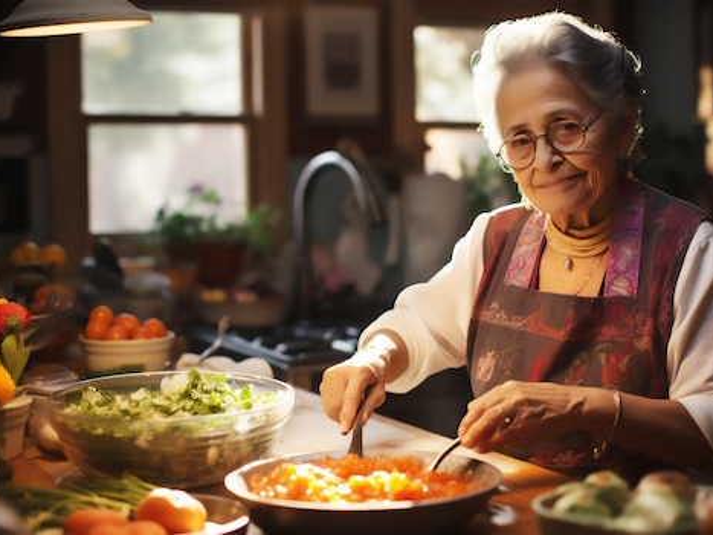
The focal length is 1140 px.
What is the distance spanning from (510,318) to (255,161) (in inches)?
120

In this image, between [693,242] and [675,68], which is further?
[675,68]

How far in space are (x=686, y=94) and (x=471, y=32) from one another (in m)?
1.05

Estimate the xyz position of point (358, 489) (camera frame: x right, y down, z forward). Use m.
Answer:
(0.00, 0.29, 1.49)

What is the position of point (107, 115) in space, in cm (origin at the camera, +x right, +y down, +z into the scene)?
(-106, -65, 491)

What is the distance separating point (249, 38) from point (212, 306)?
1444 millimetres

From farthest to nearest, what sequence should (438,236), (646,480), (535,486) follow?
(438,236)
(535,486)
(646,480)

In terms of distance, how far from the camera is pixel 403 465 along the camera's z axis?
1628mm

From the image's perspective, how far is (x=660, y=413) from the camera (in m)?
1.83

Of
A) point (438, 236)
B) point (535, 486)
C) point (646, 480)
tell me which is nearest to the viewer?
point (646, 480)

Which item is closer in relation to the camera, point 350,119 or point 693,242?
point 693,242

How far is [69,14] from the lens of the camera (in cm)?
220

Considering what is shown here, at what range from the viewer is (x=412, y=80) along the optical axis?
17.1 ft

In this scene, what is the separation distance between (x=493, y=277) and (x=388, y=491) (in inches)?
36.8

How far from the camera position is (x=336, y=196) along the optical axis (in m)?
5.17

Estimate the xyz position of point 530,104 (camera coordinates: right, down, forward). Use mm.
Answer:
(324, -302, 2111)

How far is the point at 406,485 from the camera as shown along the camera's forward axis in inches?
58.7

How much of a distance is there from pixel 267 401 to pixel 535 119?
28.2 inches

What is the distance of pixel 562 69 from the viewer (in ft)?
6.85

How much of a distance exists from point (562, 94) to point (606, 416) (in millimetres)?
631

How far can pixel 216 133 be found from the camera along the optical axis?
5.20m

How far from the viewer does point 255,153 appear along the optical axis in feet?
17.0
